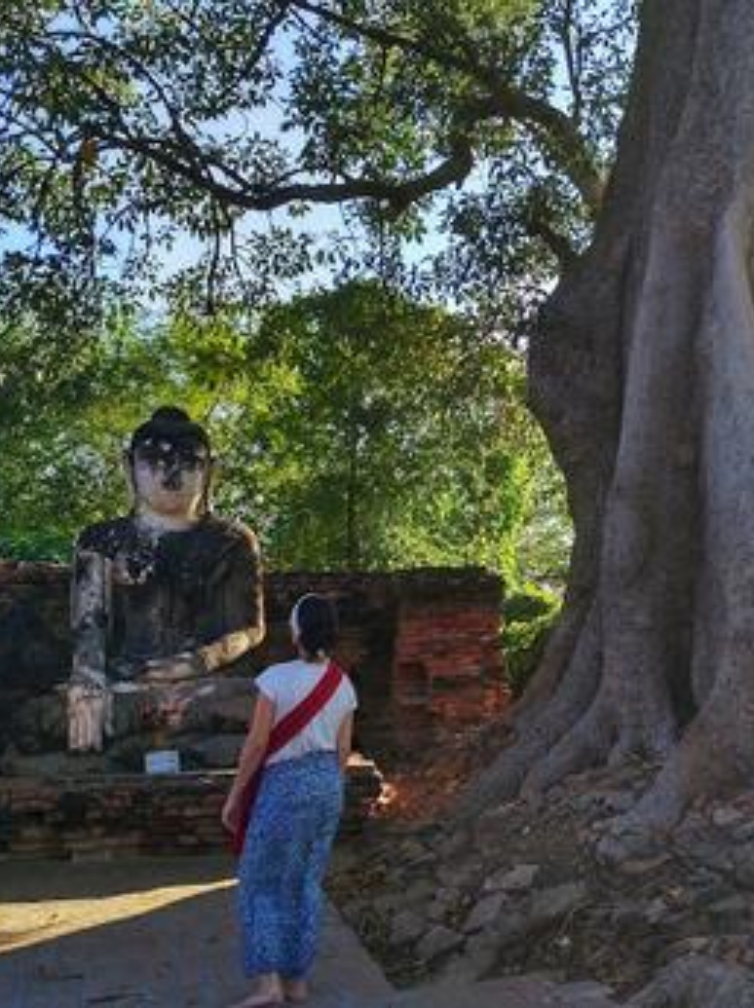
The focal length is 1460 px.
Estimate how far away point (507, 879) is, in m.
5.648
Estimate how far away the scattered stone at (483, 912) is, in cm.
549.8
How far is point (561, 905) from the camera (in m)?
5.324
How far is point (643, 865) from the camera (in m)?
5.348
